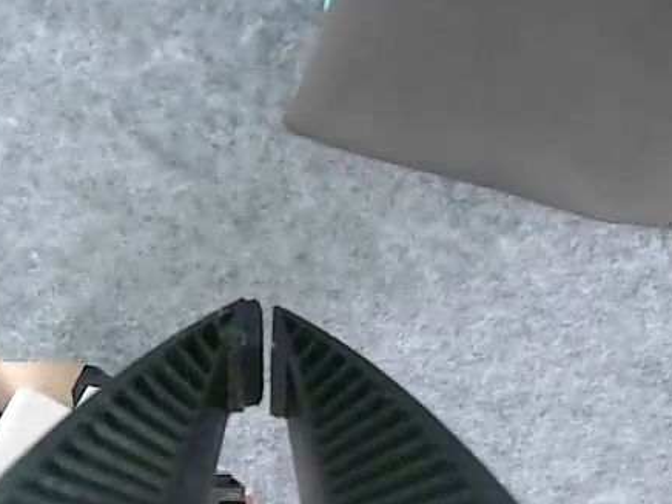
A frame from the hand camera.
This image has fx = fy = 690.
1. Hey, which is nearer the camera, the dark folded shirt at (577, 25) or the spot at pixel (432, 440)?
The closer one is the spot at pixel (432, 440).
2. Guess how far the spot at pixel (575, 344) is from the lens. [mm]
Roughly 254 mm.
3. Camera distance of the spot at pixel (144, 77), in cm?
Approximately 20.4 cm.
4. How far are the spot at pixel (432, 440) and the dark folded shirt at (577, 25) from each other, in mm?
Estimated: 117 mm.
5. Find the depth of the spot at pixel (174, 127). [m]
I'd say 0.212 m.
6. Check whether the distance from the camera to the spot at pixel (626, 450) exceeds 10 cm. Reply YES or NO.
YES
